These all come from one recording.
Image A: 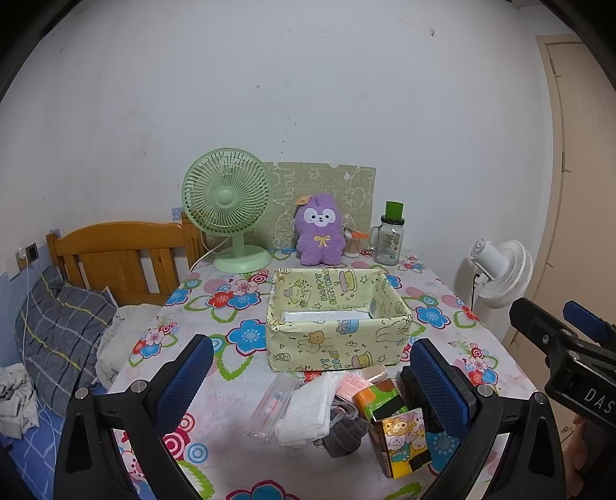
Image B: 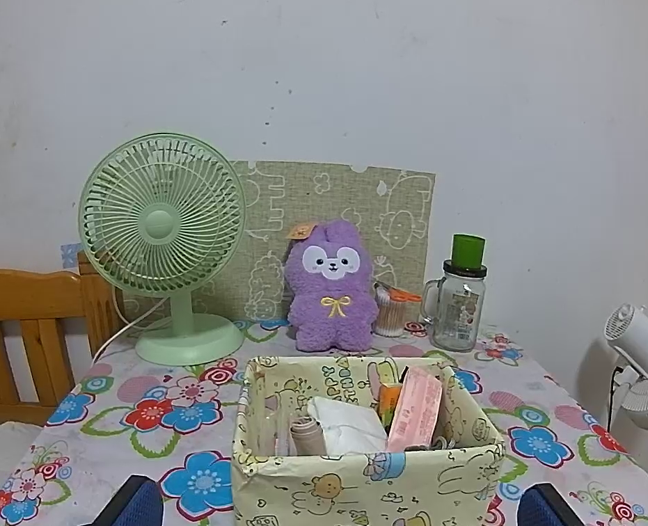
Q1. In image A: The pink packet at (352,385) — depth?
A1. Close to 28.3 centimetres.

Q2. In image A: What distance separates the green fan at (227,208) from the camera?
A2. 50.0 centimetres, roughly.

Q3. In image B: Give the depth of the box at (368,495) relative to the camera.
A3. Estimated at 26.1 centimetres.

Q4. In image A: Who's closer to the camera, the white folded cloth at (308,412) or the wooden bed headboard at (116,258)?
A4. Pretty sure it's the white folded cloth.

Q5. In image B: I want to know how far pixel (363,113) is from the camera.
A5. The camera is 71.9 centimetres from pixel (363,113).

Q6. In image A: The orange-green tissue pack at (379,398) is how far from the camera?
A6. The camera is 24.2 centimetres from the orange-green tissue pack at (379,398).

